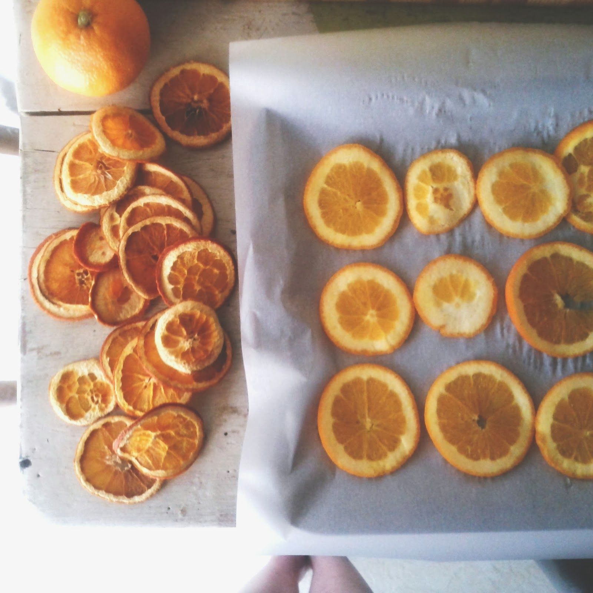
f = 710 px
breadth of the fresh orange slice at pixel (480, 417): 7.2 centimetres
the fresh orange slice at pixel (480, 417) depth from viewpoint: 43.4 centimetres
